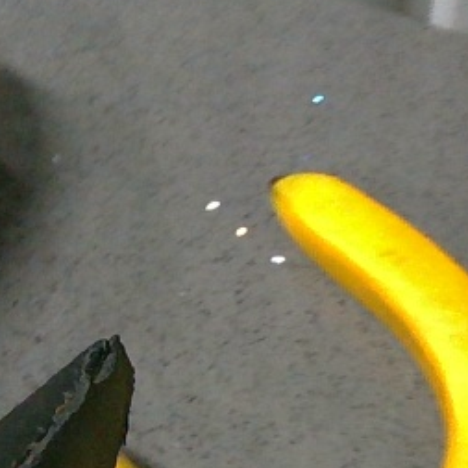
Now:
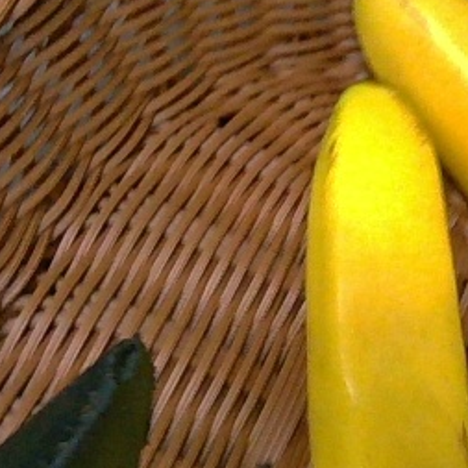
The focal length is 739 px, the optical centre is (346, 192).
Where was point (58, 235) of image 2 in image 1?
out of view
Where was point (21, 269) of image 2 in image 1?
out of view
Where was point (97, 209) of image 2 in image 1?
out of view
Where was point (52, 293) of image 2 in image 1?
out of view
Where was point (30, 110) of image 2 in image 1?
out of view
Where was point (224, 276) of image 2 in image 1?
out of view
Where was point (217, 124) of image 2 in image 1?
out of view
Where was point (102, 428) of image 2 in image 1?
on the gripper
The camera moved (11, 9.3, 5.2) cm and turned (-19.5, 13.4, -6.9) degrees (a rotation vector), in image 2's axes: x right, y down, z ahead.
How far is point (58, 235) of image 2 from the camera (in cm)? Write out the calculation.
Match in image 1: out of view, so can't triangulate
Depth ≈ 20.2 cm
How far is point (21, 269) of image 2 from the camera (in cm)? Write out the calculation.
Match in image 1: out of view, so can't triangulate
Depth ≈ 19.5 cm
